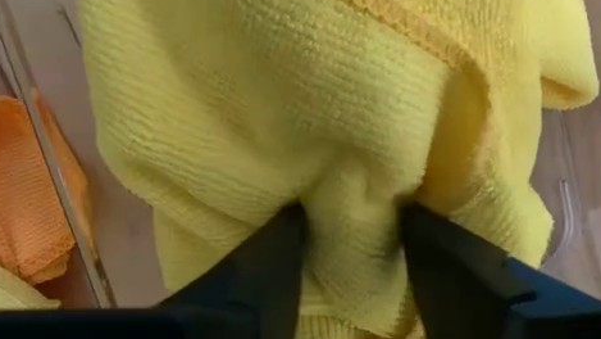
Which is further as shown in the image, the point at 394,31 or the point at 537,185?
the point at 537,185

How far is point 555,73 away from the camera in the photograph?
0.118m

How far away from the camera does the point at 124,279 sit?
0.640 feet

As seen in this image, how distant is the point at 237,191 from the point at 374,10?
0.051 meters

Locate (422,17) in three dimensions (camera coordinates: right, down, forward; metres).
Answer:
(0.025, -0.032, 0.084)

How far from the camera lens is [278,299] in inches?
2.85

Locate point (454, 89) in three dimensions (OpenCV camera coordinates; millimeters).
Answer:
(35, -18, 93)

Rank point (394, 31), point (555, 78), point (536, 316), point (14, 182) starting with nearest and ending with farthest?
1. point (536, 316)
2. point (394, 31)
3. point (555, 78)
4. point (14, 182)

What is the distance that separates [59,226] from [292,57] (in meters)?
0.136

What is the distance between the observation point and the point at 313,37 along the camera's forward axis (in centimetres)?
8.1

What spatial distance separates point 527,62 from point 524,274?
5.7cm

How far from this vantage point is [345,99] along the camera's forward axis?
0.086m

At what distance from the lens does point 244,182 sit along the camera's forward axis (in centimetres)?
9.9

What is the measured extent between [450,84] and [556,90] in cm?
5.7

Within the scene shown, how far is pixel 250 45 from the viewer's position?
0.085 meters

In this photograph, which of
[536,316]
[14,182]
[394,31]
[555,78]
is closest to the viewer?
[536,316]

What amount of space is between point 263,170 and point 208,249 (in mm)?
30

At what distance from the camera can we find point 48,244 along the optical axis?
0.552ft

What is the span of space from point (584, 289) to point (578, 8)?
0.434 ft

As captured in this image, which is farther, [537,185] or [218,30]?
[537,185]

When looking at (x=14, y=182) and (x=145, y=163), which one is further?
(x=14, y=182)

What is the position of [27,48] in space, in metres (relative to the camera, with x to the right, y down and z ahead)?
(-0.116, -0.052, 0.177)

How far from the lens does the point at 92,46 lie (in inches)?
3.57
